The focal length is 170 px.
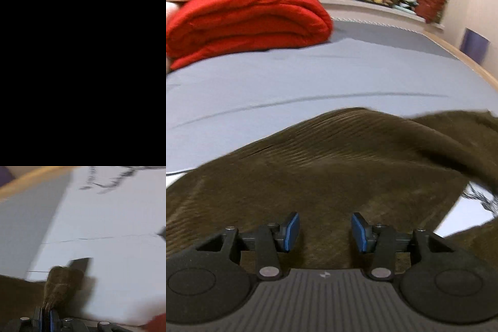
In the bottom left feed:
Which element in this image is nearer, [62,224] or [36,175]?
[62,224]

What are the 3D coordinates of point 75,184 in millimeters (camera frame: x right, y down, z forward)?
(-14, -170, 418)

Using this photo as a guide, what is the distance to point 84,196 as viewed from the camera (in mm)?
359

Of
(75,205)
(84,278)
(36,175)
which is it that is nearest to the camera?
(84,278)

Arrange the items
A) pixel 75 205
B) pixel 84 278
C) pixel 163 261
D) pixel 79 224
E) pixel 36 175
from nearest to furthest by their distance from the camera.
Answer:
pixel 163 261 < pixel 84 278 < pixel 79 224 < pixel 75 205 < pixel 36 175

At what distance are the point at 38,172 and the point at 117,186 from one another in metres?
0.336

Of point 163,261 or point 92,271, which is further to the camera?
point 92,271

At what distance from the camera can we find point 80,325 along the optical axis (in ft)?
0.287

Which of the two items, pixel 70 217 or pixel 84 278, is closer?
pixel 84 278

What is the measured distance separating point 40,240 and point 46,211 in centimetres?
9.9

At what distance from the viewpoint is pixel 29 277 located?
0.875ft

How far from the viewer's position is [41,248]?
30.4 centimetres

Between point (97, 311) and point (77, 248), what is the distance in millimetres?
112

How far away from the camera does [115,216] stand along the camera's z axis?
275 millimetres

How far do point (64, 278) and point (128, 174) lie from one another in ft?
0.963

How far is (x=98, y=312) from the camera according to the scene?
18.1 centimetres

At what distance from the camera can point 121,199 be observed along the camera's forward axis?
29.5cm

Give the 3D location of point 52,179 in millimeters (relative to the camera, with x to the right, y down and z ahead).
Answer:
(-92, -235, 520)

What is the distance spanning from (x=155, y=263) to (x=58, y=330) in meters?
0.150

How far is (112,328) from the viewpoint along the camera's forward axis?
84 millimetres

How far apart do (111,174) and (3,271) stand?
0.328 m

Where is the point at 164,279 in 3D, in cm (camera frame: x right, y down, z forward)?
(9.5, 3.1, 17.2)

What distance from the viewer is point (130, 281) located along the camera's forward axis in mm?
189
